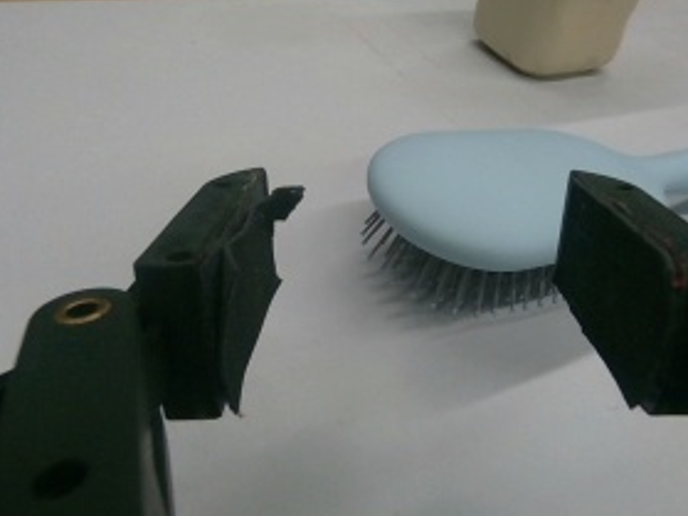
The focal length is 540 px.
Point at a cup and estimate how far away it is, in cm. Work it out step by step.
Pixel: (561, 6)
Endpoints: (477, 13), (630, 13)
Apparent size = 630 - 477 = 153 px
Physical size ≈ 9.5 cm
Depth = focal length · physical size / apparent size = 540 · 9.5 / 153 = 33.5 cm
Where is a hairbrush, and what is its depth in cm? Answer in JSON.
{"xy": [482, 201], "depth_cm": 17.1}
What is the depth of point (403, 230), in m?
0.166
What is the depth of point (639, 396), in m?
0.085
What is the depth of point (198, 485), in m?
0.138
